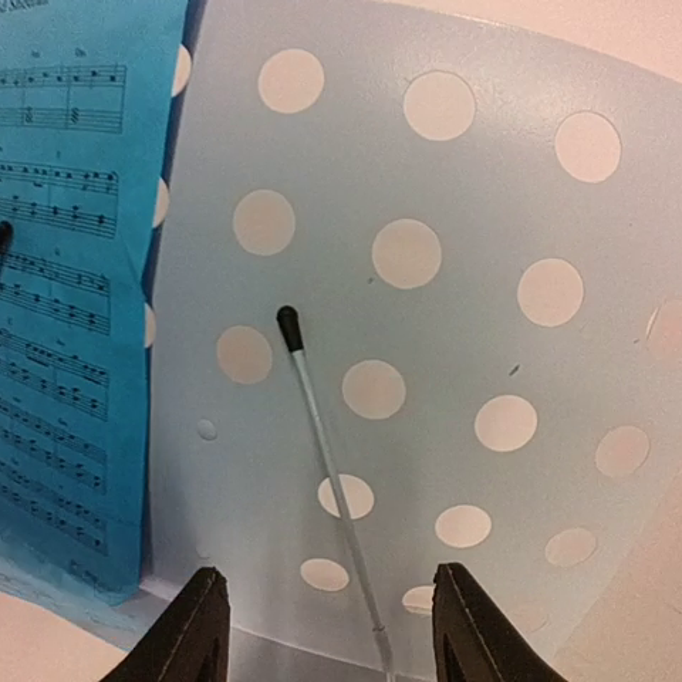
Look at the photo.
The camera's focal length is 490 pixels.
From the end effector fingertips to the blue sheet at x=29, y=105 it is 7.2 inches.
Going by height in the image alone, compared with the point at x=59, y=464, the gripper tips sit lower.
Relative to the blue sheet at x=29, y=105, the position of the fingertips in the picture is lower.
